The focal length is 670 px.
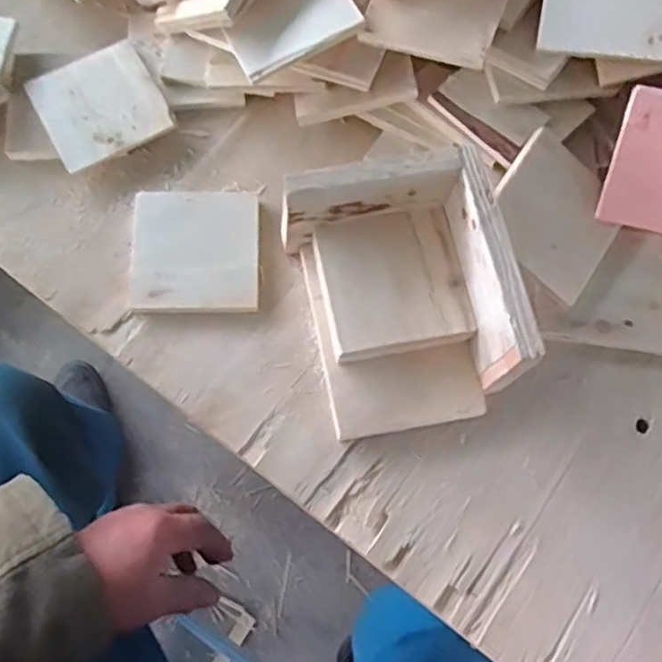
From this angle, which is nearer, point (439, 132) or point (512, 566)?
point (512, 566)

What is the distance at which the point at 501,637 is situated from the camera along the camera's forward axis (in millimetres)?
434

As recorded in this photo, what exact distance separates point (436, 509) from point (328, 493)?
0.241ft

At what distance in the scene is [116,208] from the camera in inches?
19.78

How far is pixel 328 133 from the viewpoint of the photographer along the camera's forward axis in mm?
541

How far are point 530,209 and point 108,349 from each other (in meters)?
0.321

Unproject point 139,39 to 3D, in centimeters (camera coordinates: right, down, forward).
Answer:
(-16.3, -24.7, 54.8)

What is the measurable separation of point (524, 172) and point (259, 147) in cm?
20.4

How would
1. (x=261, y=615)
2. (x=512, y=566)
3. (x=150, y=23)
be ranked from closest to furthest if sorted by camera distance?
(x=512, y=566) < (x=150, y=23) < (x=261, y=615)

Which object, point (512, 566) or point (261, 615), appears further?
point (261, 615)

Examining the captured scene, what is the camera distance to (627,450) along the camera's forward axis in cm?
48.2

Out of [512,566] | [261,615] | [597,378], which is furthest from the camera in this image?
[261,615]

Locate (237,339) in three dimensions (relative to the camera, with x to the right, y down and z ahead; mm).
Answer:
(-67, 6, 476)

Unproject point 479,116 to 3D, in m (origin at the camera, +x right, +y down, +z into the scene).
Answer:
(0.113, -0.164, 0.517)

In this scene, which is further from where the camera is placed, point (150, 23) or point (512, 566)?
point (150, 23)

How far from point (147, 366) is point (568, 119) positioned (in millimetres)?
367

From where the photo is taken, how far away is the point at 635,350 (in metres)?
0.501

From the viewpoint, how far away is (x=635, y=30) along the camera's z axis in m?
0.486

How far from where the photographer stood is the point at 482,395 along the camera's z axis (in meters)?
0.466

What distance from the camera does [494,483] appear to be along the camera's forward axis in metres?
0.468

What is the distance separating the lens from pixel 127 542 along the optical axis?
0.471 metres

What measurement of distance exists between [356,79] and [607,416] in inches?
12.18

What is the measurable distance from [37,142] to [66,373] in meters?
0.635
